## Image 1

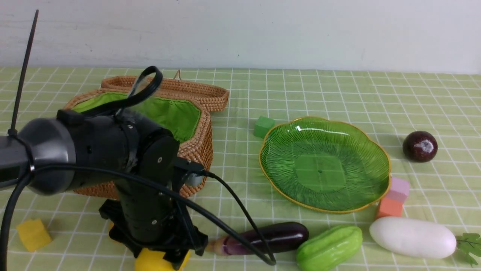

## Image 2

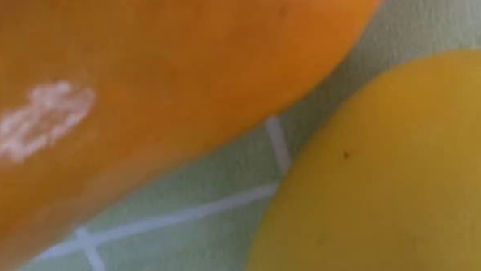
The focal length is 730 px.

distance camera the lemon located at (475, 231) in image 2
It's 101 millimetres away.
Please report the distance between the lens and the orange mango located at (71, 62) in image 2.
The orange mango located at (71, 62) in image 2 sits about 96 millimetres away.
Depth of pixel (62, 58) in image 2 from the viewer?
96 millimetres, roughly.
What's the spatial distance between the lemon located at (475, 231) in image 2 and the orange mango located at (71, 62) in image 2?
Around 59 millimetres, point to point.
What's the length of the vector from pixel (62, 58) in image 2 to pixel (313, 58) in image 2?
The distance is about 36 millimetres.
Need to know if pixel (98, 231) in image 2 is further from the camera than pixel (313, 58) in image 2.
yes
